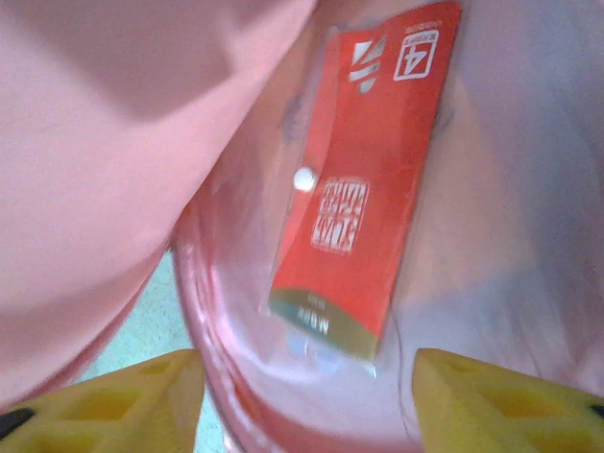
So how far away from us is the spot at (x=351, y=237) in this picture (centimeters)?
approximately 17.2cm
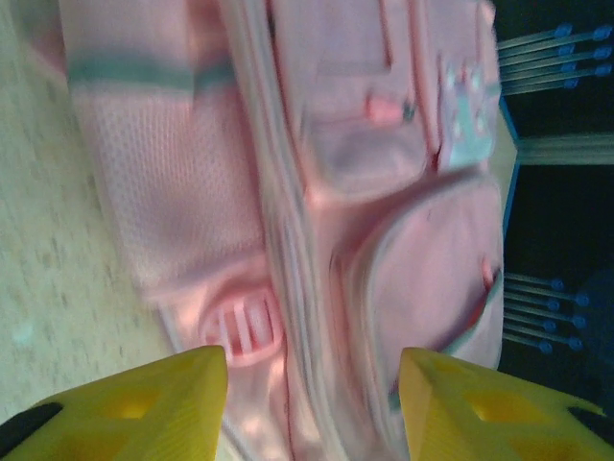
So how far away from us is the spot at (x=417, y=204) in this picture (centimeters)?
approximately 21.0cm
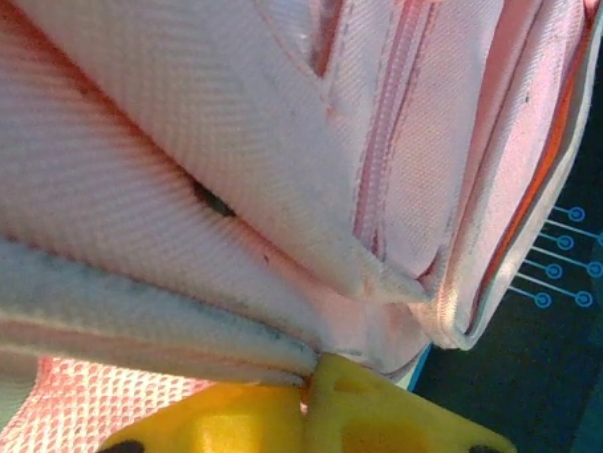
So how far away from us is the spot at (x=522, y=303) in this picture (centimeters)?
approximately 61.2cm
